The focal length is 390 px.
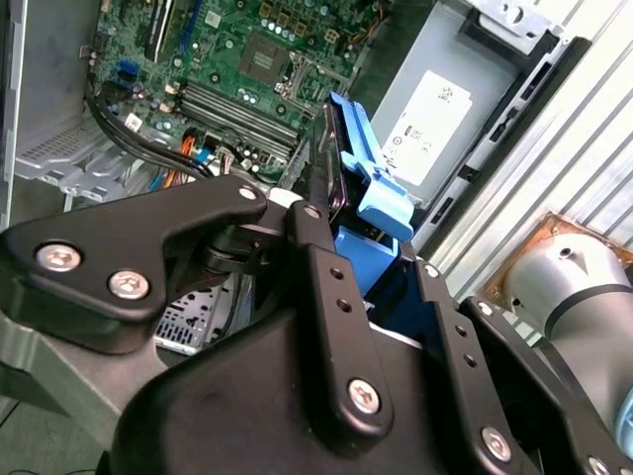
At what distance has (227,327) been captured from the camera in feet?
1.358

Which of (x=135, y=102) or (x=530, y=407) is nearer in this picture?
(x=530, y=407)

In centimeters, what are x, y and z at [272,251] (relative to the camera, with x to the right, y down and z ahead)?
(-1.2, 0.5, 10.7)

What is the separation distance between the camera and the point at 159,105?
41.5 cm

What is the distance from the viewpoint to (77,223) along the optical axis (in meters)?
0.072

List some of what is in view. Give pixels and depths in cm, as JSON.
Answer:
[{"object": "grey power supply", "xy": [435, 110], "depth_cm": 28.6}, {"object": "blue bracket", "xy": [376, 198], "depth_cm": 13.2}]

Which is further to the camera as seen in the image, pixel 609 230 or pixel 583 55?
pixel 609 230

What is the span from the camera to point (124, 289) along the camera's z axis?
6.5 cm

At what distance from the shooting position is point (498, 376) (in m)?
0.104

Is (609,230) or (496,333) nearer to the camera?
(496,333)

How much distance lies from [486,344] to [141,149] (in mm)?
357

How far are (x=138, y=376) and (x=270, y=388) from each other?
0.87 inches

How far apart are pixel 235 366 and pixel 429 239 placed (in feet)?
0.944

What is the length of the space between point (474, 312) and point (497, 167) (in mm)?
216

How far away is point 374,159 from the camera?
0.542 ft

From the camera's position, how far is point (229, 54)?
0.393 metres

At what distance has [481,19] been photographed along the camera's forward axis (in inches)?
9.62

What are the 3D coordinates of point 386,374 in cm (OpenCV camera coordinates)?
(1.5, 2.9, 8.1)
